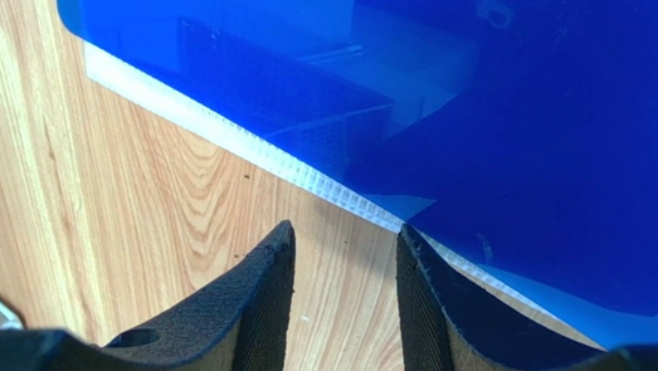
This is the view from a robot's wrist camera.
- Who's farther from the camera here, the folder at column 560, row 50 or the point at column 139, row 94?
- That's the point at column 139, row 94.
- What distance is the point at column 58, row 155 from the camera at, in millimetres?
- Roughly 231 mm from the viewpoint.
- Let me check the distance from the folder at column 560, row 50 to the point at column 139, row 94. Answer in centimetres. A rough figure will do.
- 14 cm
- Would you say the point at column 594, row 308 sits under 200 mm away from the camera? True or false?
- true
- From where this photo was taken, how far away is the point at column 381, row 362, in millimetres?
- Around 182 mm.
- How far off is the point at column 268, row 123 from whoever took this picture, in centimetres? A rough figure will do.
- About 16 cm from the camera.
